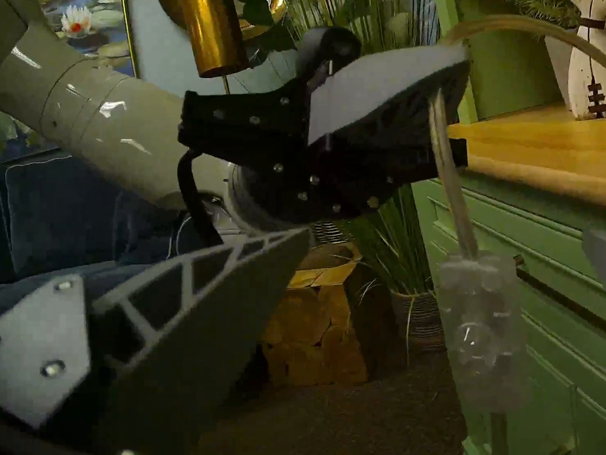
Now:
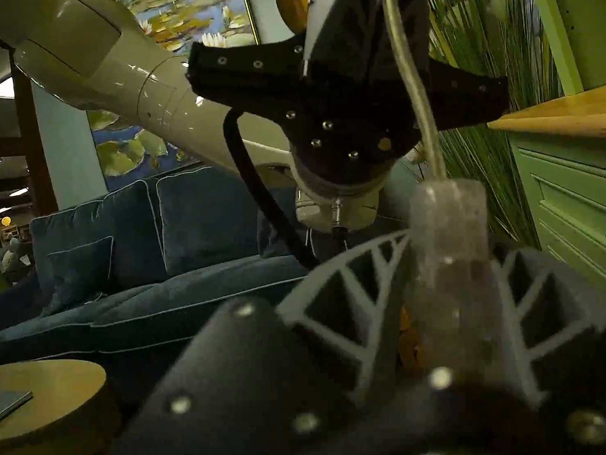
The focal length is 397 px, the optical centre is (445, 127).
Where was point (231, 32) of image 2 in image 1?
[100, 7]
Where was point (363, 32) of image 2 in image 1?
[395, 118]
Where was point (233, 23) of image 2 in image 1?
out of view
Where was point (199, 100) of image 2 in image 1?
[108, 112]
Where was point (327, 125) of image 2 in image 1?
[314, 179]
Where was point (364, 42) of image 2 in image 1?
[385, 125]
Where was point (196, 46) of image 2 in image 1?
[189, 96]
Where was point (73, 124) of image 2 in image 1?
out of view
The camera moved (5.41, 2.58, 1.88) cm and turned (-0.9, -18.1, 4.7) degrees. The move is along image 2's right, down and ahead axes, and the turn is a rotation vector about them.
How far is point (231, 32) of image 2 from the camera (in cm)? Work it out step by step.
In image 1: (100, 7)
Lens distortion: too large to triangulate
Depth by eye ≈ 226.6 cm
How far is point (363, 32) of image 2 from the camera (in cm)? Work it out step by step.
In image 1: (395, 118)
Lens distortion: small
Corrected for the turn = (395, 118) rotated by (0.9, 18.1, -4.7) degrees = (521, 111)
Parallax in x = 521 - 363 = 158 px
Pixels from centre = 521 - 445 = 76 px
Depth = (focal length × move right - pixels from centre × move ahead) / parallax = (397 × 5.41 - 76 × 1.88) / 158 = (2147.77 - 142.88) / 158 = 2004.89 / 158 = 12.7 cm
